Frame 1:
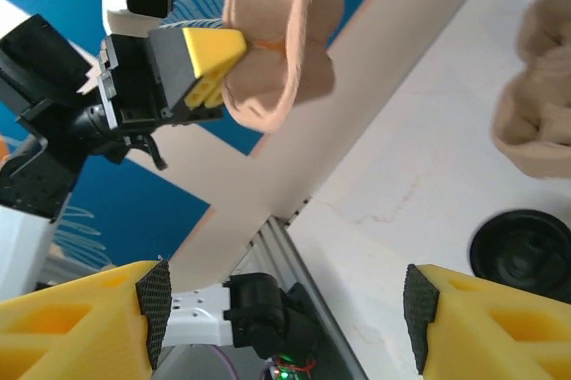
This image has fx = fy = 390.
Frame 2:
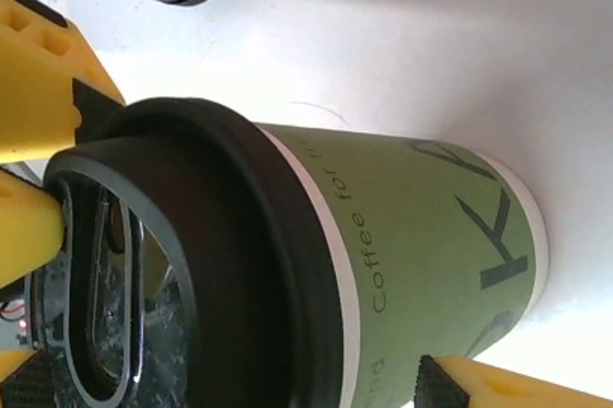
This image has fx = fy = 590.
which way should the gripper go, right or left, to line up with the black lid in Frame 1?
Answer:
right
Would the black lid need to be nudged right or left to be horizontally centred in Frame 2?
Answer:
right
